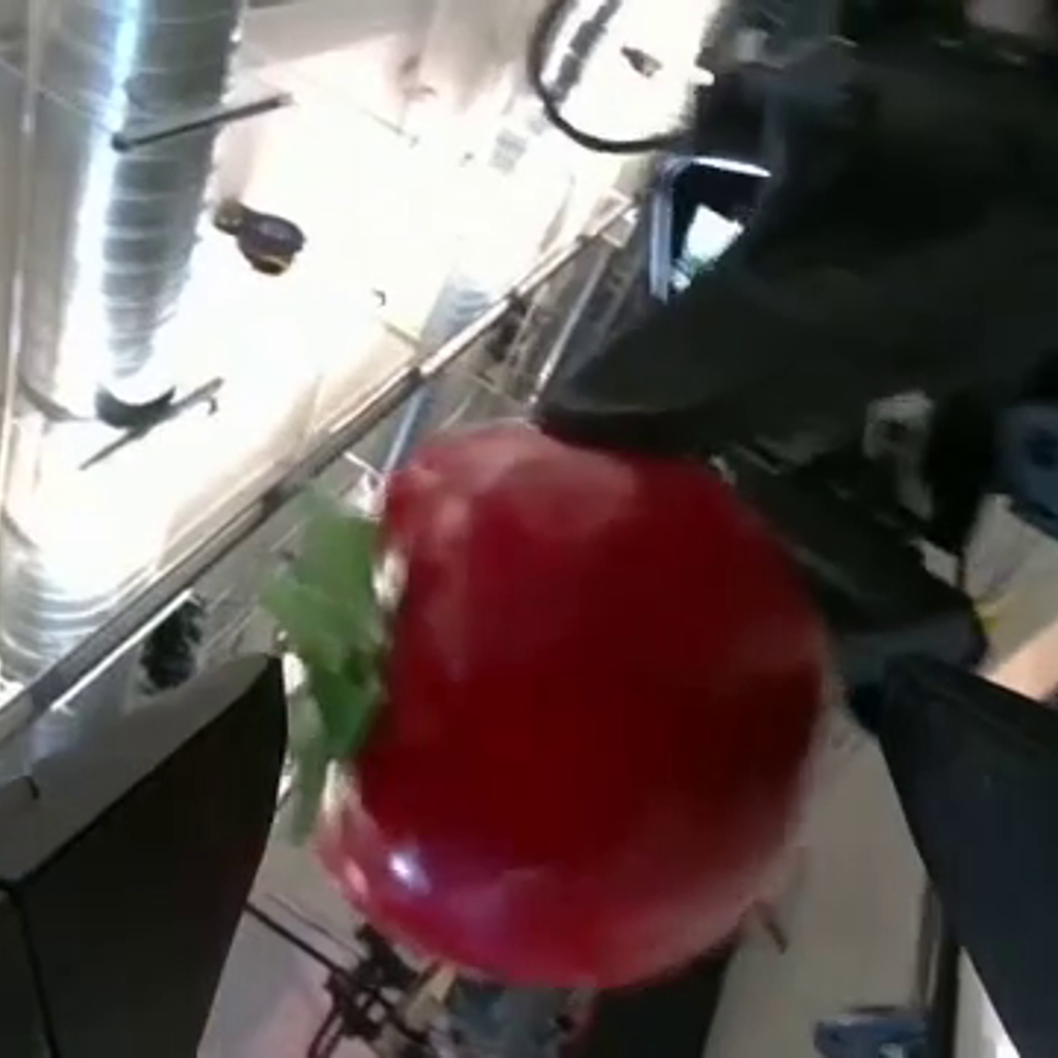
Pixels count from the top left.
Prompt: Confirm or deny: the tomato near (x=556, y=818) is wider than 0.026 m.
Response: Yep.

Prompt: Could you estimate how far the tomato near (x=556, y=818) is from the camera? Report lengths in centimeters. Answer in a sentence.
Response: From where the picture was taken, the tomato near (x=556, y=818) is about 9 cm away.

